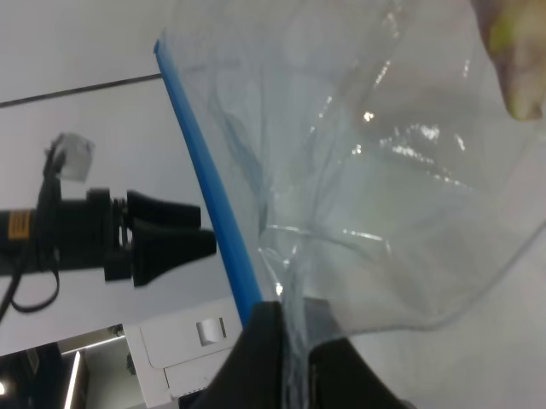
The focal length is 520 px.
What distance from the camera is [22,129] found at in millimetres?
635

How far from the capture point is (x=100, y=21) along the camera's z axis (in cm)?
59.3

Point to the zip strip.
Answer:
(209,187)

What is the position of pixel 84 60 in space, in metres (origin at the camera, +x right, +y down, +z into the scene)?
(-0.223, -0.169, 0.612)

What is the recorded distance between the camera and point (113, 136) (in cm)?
66.2

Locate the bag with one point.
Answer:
(392, 196)

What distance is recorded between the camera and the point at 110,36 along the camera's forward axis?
60.4 cm

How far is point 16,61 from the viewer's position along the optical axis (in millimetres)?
592

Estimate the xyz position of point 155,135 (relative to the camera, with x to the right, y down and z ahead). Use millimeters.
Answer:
(-154, -90, 674)

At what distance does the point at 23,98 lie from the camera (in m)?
0.613

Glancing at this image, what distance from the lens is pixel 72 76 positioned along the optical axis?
2.023 feet

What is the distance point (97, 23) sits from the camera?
1.947 ft
